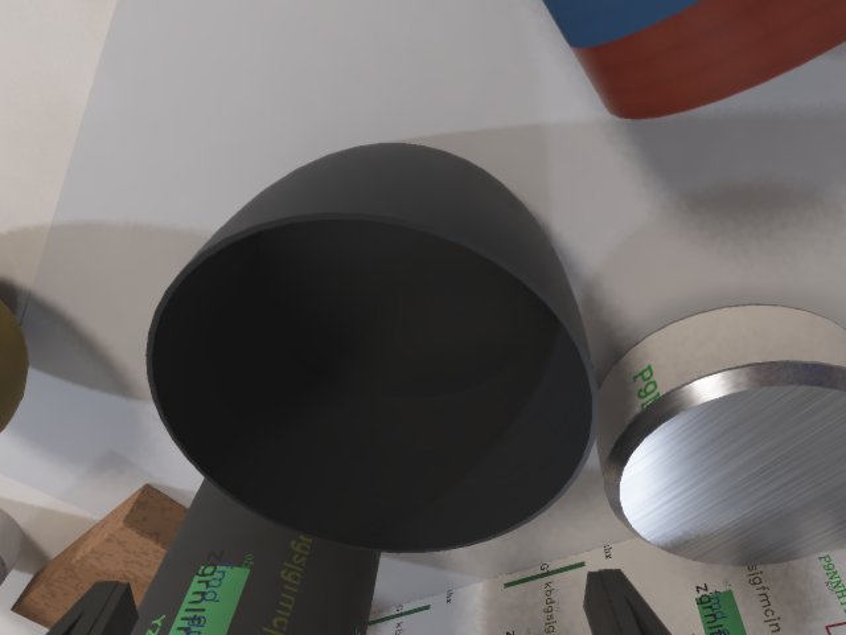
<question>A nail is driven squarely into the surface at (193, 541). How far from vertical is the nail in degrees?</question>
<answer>~90°.</answer>
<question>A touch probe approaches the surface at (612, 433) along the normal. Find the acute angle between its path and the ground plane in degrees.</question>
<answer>~1°.</answer>
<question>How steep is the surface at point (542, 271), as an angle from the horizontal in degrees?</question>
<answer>~89°.</answer>
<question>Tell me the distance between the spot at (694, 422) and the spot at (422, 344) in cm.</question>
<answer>~8.4 cm.</answer>
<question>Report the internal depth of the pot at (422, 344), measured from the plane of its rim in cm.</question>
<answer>~5.6 cm.</answer>
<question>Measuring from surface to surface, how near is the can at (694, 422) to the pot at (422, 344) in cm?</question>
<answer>~2.1 cm.</answer>
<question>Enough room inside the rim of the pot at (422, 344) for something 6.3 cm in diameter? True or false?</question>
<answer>True.</answer>
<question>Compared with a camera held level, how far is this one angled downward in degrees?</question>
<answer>~55°.</answer>
